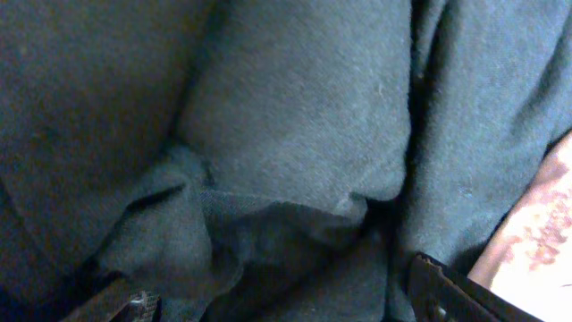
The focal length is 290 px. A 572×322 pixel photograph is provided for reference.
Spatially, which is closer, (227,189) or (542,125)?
(227,189)

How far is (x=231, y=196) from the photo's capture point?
7.5 centimetres

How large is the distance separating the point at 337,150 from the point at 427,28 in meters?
0.043

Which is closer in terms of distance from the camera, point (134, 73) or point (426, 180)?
point (134, 73)

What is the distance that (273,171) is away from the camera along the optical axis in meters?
0.071

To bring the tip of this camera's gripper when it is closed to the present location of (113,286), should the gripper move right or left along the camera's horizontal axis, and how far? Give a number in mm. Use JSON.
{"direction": "left", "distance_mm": 39}

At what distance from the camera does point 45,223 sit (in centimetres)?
6.2

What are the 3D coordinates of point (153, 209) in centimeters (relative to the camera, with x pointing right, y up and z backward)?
(-3.2, -1.1, -6.9)

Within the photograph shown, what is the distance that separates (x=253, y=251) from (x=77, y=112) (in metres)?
0.056

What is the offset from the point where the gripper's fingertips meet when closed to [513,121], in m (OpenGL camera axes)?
(0.077, 0.047, -0.001)

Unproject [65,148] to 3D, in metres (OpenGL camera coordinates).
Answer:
(-0.047, 0.003, -0.061)

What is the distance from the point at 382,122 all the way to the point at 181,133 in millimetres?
51

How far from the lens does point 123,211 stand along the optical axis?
68mm

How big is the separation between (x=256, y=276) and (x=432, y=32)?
0.284 feet

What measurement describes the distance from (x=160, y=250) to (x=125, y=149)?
25 mm

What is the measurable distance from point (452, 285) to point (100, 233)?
0.085 meters

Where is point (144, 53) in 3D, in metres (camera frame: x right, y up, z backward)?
(-0.030, 0.023, -0.061)

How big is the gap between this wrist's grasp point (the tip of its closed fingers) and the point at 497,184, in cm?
7.9

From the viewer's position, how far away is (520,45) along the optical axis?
0.089 meters

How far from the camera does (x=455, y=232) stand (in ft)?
0.319

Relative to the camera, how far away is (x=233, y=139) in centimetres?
6.8

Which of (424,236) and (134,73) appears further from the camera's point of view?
(424,236)

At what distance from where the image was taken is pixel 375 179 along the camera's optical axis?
82mm

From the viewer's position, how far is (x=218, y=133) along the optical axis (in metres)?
0.068
